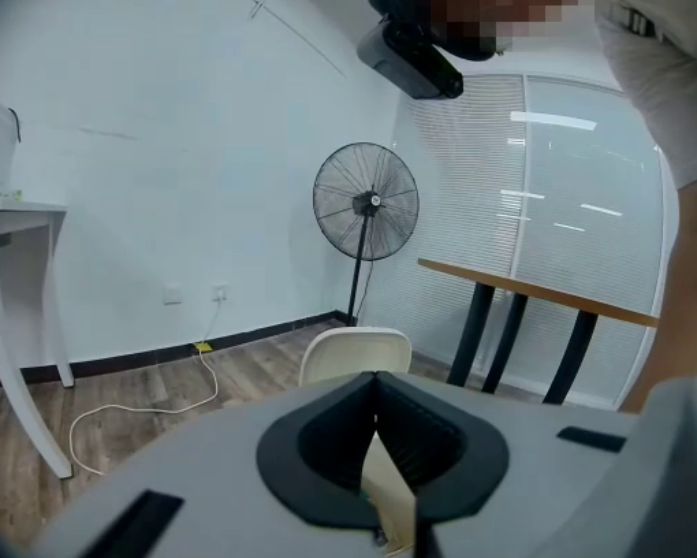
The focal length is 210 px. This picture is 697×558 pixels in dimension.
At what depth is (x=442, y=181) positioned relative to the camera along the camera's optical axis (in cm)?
143.6

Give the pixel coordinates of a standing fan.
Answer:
[366,200]

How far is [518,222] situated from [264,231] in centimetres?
174.1

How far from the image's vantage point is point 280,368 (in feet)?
3.850

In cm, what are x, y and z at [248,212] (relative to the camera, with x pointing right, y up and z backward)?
(-61.9, 39.9, -118.8)

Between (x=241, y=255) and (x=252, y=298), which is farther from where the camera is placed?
(x=252, y=298)

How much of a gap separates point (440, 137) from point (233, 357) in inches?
87.79

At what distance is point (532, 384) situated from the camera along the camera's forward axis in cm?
108.6

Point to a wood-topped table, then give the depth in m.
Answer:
[539,293], 0.317 m

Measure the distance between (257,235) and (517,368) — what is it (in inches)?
80.68

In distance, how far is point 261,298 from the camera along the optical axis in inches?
55.16

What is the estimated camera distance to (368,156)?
1.293m

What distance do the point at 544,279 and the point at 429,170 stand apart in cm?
121.9

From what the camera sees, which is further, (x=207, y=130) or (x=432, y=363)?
(x=432, y=363)

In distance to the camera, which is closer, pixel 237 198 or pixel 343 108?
pixel 237 198

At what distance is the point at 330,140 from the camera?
1.492 meters

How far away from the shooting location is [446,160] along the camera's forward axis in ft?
4.595

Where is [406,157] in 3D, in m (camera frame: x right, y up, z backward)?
(0.488, 1.068, -1.601)

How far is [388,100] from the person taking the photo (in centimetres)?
164.2
